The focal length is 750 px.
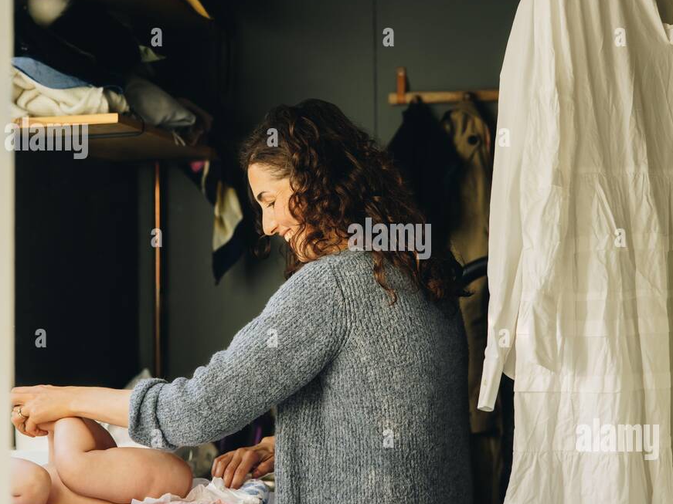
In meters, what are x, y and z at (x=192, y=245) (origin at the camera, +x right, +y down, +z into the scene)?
(-0.47, -0.02, 2.52)

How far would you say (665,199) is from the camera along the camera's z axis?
1299 millimetres

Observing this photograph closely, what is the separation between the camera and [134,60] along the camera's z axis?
2.17 metres

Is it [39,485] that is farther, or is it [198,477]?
[198,477]

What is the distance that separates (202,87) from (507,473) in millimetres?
1537

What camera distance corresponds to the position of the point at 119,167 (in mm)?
2473

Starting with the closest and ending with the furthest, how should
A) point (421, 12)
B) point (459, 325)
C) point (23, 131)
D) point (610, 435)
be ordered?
point (610, 435), point (459, 325), point (23, 131), point (421, 12)

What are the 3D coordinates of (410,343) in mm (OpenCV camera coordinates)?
(120, 148, 1211)

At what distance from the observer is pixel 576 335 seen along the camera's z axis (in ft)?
3.90

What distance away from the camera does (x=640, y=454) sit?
117cm

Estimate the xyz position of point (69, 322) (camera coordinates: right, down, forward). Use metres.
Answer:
(-0.78, 0.21, 2.26)

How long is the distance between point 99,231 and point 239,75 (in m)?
0.68

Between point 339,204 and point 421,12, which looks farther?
point 421,12

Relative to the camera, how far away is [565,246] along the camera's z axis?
1.21 metres

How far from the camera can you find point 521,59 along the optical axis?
125 centimetres

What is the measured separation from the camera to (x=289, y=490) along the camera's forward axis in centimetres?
123

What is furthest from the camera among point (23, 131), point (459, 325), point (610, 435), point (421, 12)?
point (421, 12)

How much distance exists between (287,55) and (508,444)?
1407 millimetres

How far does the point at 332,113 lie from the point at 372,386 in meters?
0.51

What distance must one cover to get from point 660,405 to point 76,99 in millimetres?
1554

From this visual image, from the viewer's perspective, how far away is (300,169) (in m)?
1.32

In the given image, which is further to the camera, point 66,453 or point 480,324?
point 480,324

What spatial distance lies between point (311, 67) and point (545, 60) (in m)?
1.37
